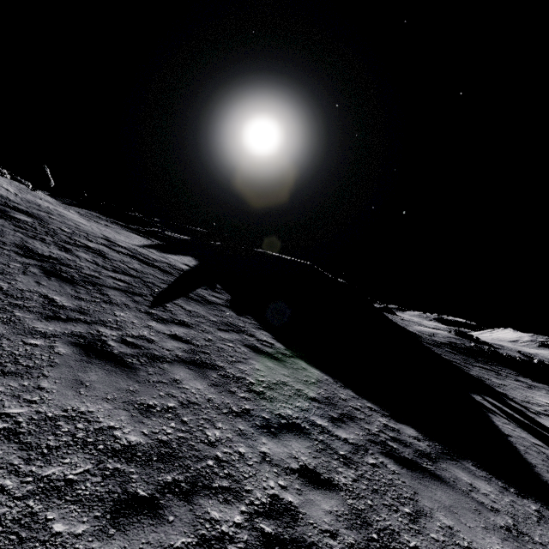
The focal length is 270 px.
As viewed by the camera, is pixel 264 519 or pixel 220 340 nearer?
pixel 264 519

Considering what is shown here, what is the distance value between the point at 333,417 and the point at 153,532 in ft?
13.4

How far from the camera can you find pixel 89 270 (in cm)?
894

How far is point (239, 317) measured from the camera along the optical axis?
10539mm

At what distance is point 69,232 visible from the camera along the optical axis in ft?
44.8

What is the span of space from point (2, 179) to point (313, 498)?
28.4 meters

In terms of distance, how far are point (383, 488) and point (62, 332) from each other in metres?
5.89

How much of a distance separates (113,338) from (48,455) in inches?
113

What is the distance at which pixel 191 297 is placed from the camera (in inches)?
422

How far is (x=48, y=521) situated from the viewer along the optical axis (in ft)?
7.22

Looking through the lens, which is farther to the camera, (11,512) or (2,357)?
(2,357)

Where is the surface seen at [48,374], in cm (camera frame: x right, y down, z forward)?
(-310, 137, 377)

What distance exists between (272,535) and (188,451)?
1303 millimetres

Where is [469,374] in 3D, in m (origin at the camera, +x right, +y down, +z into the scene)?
(13.99, 7.16, 19.67)

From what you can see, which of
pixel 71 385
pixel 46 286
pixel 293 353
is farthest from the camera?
pixel 293 353

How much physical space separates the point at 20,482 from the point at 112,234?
19136 millimetres

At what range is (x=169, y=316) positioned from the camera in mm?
7766

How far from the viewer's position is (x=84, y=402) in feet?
11.6

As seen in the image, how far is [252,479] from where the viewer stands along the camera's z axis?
11.1 feet

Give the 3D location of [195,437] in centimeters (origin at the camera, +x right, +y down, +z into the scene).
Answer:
(-107, 219, 370)

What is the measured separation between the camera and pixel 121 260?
1212cm

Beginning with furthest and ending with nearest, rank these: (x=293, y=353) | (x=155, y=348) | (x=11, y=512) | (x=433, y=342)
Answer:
(x=433, y=342) > (x=293, y=353) > (x=155, y=348) > (x=11, y=512)
